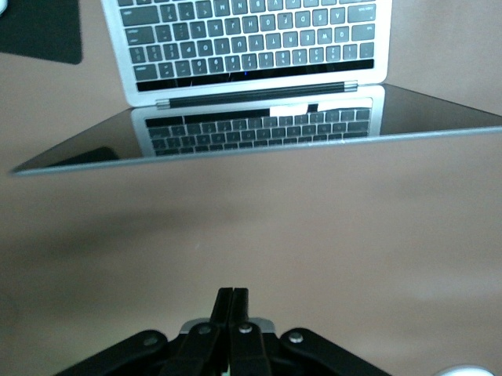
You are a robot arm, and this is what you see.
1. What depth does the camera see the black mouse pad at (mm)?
323 millimetres.
